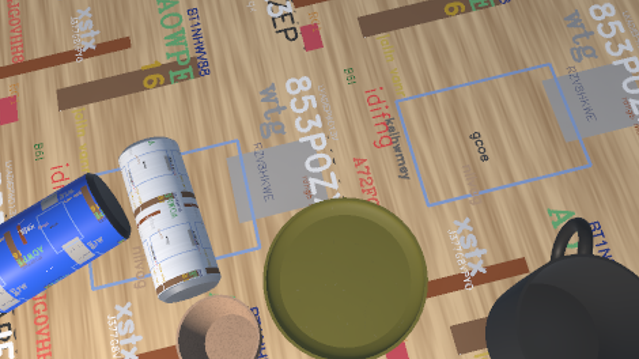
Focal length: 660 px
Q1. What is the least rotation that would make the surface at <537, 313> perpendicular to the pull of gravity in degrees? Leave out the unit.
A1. 0

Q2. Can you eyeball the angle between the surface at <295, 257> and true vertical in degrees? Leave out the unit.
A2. 90

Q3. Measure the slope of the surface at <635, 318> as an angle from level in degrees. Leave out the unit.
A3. 89

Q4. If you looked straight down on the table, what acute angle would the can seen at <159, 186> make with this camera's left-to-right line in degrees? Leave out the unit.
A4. 69

